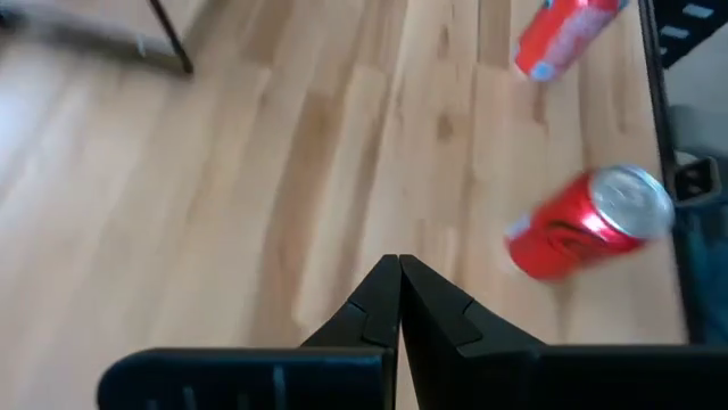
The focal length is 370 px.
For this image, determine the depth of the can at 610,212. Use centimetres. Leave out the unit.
24.1
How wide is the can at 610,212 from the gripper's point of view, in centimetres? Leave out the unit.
5.9
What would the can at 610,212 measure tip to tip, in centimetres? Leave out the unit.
12.6
